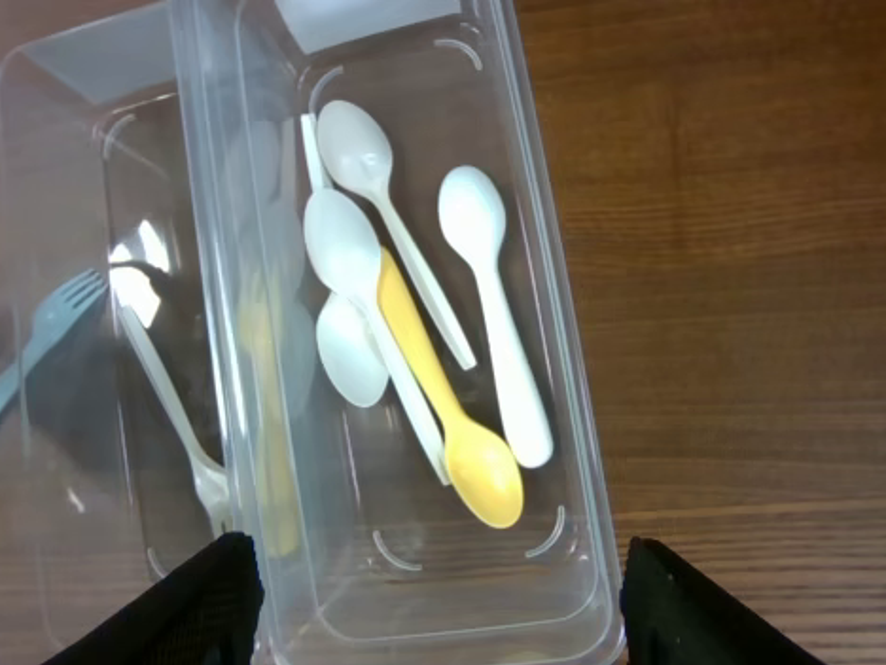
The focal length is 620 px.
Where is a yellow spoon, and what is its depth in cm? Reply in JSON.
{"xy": [479, 463], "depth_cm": 29.7}
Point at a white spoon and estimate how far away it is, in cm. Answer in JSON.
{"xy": [472, 207], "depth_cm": 31.0}
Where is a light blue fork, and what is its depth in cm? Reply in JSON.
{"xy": [76, 296], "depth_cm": 36.3}
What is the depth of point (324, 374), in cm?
33.3
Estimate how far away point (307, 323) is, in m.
0.334
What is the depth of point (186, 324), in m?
0.350
